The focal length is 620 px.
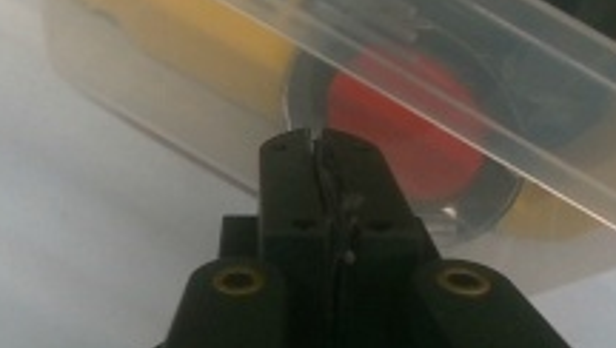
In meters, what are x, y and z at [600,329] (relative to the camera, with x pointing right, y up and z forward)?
(0.081, -0.043, 0.183)

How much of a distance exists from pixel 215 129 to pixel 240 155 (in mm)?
10

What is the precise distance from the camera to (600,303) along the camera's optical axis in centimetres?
18.6

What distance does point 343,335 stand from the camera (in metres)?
0.076

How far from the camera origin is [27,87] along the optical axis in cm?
15.9

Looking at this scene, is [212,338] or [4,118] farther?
[4,118]

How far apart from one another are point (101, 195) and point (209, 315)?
0.324ft

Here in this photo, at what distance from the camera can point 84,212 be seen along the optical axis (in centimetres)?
15.1

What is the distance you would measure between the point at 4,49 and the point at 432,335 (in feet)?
0.472

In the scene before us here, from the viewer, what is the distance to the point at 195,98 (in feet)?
0.563

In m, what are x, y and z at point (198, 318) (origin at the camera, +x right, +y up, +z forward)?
(-0.012, -0.015, 0.065)

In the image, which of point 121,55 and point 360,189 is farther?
point 121,55

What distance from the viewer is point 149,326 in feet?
0.477

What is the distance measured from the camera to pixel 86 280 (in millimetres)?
145

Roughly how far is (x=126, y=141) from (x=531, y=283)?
11.7cm

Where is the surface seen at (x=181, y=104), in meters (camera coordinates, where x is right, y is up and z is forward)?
(-0.036, 0.020, 0.171)

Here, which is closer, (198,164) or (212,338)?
(212,338)

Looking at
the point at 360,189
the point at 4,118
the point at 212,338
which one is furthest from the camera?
the point at 4,118

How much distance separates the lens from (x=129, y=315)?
5.70 inches

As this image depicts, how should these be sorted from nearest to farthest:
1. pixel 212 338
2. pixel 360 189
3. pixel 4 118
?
pixel 212 338 → pixel 360 189 → pixel 4 118

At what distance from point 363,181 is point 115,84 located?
10.3 cm

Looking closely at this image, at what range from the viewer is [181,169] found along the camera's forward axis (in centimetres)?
16.3
